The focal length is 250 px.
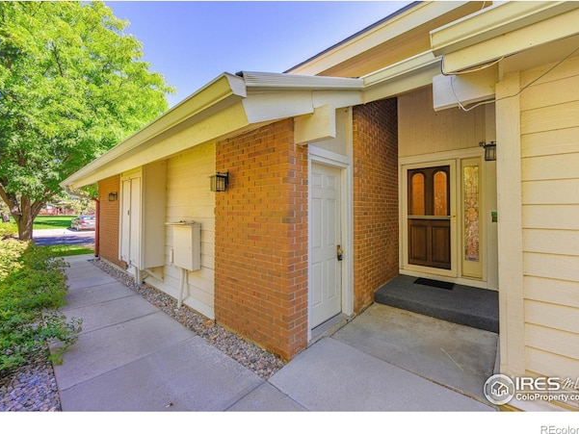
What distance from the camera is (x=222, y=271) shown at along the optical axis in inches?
132

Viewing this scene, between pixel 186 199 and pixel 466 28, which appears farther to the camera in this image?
pixel 186 199

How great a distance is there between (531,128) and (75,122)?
33.4ft

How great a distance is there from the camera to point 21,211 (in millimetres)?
9471

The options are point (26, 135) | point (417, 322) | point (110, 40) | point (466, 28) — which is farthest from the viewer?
point (110, 40)

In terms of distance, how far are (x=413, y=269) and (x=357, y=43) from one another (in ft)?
13.9

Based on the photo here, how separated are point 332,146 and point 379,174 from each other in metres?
1.31

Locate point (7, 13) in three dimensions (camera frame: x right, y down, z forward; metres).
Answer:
(-7.77, -5.60, 7.05)

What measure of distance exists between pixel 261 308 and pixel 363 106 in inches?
123

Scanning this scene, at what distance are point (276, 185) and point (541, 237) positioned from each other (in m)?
2.26

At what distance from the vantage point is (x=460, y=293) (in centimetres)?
374

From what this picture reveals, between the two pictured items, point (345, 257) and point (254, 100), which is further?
point (345, 257)

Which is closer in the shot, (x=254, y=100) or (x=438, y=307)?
(x=254, y=100)

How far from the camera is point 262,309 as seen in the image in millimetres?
2826

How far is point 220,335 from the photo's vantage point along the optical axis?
3.19 meters

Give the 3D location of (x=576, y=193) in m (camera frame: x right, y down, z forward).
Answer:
(2.05, -0.16, 1.75)

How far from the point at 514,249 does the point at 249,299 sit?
259 centimetres

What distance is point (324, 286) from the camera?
324 centimetres

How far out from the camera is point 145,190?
15.3ft

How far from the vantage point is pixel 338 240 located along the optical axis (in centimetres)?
349

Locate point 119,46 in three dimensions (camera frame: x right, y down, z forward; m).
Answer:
(-6.21, -6.25, 9.31)

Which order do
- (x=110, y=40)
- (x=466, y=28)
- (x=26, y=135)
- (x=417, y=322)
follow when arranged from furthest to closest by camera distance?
(x=110, y=40) > (x=26, y=135) > (x=417, y=322) > (x=466, y=28)

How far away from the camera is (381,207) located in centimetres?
421
